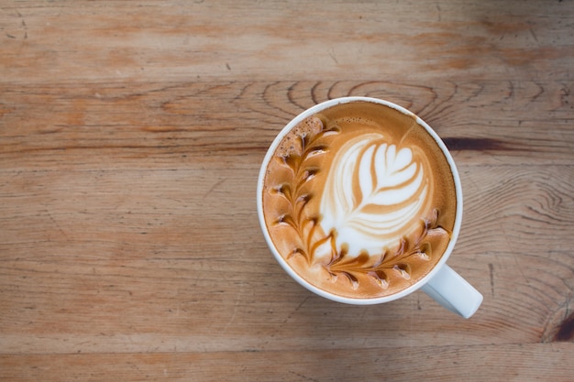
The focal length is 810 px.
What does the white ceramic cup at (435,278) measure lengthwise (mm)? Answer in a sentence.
End to end, the white ceramic cup at (435,278) spans about 124 millimeters.
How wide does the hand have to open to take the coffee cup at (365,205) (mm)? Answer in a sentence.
For the coffee cup at (365,205), the width is 96 millimeters.
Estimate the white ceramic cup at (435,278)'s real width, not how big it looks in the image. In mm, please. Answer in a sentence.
Width-wise, the white ceramic cup at (435,278) comes in at 86 millimeters.
